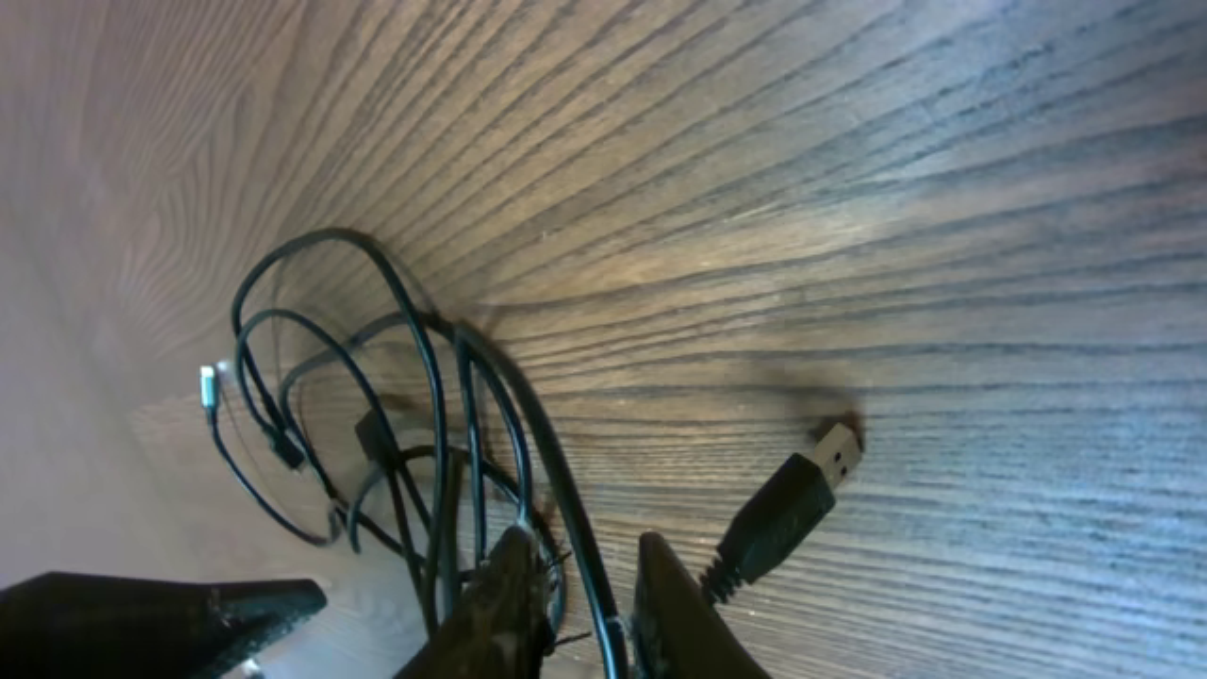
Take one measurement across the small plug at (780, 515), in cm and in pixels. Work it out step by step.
Actual span ≈ 1.4 cm
Edge pixels: (757, 494), (804, 538)
Span in the image = sqrt((804 - 757)^2 + (538 - 494)^2) = 64 px
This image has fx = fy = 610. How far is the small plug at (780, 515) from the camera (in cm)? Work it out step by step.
Depth = focal length * actual span / span in the image = 610 * 1.4 / 64 = 13.3 cm
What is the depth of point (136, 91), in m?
0.342
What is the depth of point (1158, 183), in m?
0.096
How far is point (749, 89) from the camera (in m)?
0.130
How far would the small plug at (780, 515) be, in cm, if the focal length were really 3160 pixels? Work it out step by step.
Depth = focal length * actual span / span in the image = 3160 * 1.4 / 64 = 69.1 cm
